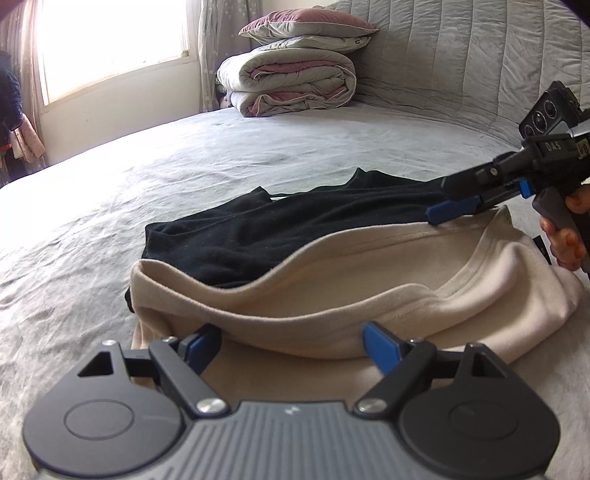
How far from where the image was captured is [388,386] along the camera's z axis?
0.221ft

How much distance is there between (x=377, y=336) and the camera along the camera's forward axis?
124mm

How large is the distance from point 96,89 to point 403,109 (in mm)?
2326

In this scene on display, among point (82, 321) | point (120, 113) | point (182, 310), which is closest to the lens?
point (182, 310)

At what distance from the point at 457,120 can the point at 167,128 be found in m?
1.120

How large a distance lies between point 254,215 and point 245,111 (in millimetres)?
862

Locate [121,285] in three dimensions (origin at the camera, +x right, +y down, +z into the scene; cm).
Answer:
(-16.1, 2.4, 22.5)

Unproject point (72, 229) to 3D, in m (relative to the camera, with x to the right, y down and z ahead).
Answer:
(-0.349, -0.050, 0.337)

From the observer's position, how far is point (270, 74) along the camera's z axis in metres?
0.853

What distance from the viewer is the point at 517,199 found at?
0.325 metres

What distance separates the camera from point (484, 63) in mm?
532

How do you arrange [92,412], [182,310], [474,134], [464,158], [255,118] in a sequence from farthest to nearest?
[255,118], [474,134], [464,158], [182,310], [92,412]

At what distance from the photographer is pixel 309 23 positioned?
0.760 meters

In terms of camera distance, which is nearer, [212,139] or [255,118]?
[212,139]

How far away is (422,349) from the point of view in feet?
0.296

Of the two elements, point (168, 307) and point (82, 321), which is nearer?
point (168, 307)

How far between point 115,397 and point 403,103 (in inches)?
44.93

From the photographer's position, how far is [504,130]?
55.2cm

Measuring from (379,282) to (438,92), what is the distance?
0.928 meters

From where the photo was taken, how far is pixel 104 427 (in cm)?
4.4

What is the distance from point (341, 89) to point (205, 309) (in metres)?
1.124

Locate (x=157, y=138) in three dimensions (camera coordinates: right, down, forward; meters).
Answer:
(-0.482, -0.438, 0.841)

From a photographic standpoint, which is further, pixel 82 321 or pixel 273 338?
pixel 82 321
